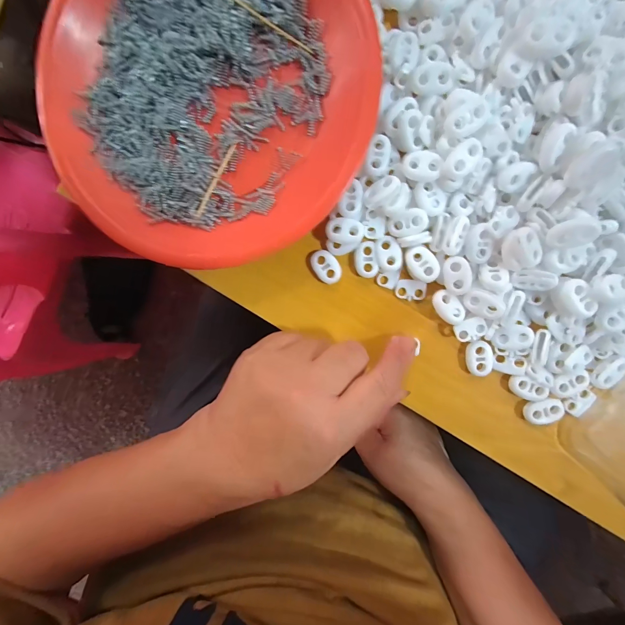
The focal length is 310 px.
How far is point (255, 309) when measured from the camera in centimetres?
21.1

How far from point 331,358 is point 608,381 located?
16.2cm

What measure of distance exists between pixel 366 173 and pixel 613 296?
147 millimetres

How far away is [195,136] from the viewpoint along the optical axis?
0.20 meters

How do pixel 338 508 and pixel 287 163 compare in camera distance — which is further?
pixel 338 508

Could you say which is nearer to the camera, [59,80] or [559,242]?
[559,242]

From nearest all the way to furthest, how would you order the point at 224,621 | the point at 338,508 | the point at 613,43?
the point at 613,43
the point at 224,621
the point at 338,508

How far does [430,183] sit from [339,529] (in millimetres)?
253

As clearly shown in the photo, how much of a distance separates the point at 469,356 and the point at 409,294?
0.05 m

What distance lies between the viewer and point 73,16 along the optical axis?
0.601 feet

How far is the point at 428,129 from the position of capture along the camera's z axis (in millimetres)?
172

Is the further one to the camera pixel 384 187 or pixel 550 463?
pixel 550 463

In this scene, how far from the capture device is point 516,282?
7.02 inches

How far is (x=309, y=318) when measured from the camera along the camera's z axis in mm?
208

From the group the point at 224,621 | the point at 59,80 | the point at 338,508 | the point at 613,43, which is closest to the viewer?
the point at 613,43

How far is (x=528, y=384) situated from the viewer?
0.624 ft

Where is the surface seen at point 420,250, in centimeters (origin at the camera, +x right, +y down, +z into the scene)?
(6.3, -3.6, 18.4)

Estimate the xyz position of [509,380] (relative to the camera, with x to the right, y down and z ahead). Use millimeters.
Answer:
(122, 42, 195)

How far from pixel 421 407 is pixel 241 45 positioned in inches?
9.63

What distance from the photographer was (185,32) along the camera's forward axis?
0.608 ft

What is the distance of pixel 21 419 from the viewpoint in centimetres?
91.2

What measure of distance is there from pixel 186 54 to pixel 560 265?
24.4 cm

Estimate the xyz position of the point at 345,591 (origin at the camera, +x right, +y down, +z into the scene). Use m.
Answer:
(0.022, 0.185, 0.208)
